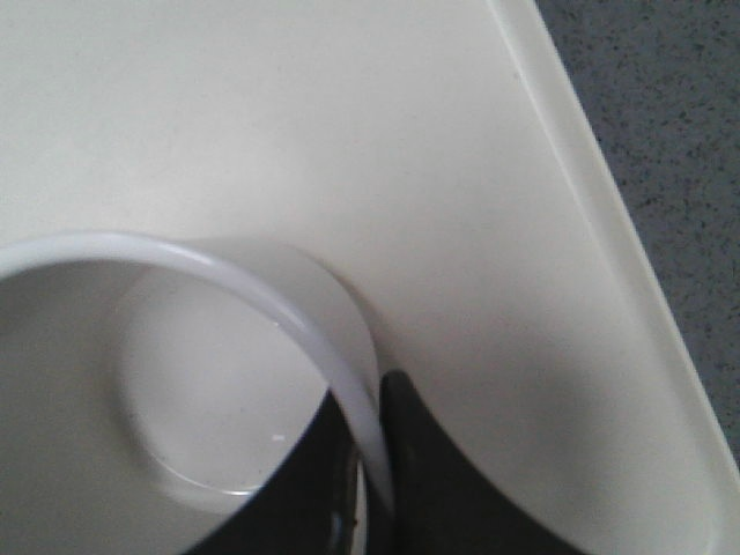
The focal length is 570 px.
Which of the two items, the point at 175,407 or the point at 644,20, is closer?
the point at 175,407

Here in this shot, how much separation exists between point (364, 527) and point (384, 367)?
0.427 feet

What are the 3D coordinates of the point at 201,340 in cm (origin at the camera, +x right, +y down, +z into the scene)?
(-5.0, 2.3, 17.2)

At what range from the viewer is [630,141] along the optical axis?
8.31 inches

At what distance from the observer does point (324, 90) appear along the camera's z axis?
0.194 m

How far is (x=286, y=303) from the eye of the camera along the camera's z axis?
0.282 ft

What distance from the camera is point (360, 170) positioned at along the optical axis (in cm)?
19.5

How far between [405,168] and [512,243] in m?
0.047

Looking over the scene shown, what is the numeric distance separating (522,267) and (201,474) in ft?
0.412

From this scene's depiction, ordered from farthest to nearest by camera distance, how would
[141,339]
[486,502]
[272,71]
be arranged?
[272,71] > [141,339] > [486,502]

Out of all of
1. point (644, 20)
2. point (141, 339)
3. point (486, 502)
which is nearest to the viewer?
point (486, 502)

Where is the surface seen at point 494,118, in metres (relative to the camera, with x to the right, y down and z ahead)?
(0.045, -0.051, 0.202)

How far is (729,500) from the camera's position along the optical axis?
0.673ft

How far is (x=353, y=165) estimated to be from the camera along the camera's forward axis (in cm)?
19.5

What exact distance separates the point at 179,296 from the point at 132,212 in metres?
0.037

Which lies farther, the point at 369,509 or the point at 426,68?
the point at 426,68

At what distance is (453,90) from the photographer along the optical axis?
20.0cm

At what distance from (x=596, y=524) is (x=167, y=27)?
225 millimetres

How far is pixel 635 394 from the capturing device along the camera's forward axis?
20.7 cm

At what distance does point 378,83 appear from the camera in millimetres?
196

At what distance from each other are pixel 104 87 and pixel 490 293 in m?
0.145

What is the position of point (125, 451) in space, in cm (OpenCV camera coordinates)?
(-6.9, 5.4, 16.4)
